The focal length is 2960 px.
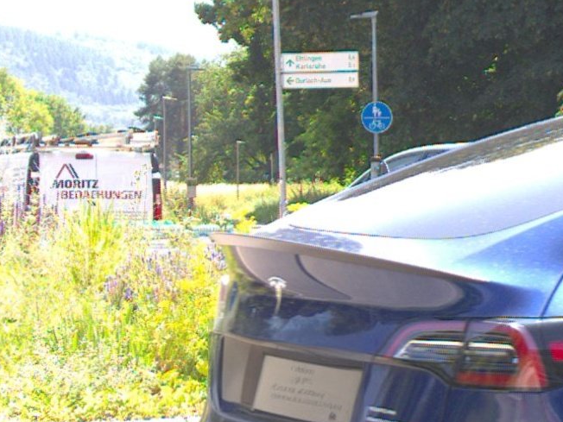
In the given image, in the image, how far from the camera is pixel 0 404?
12418 millimetres

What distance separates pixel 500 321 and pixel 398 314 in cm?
23

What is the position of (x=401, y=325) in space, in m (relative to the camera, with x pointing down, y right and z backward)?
(0.24, 0.25, -6.27)

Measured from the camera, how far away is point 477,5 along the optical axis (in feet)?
206

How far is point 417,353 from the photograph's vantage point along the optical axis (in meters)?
6.18

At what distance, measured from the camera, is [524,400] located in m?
6.11

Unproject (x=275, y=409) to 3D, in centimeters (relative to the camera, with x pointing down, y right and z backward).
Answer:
(42, -1, -637)

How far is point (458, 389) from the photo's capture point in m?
6.12

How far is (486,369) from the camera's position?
20.5ft

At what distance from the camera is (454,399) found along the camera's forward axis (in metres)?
5.98

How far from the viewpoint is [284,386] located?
6.37 meters

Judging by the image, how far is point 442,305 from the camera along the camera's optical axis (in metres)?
6.28

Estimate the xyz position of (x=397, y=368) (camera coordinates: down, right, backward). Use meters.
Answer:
(0.33, 0.24, -6.20)
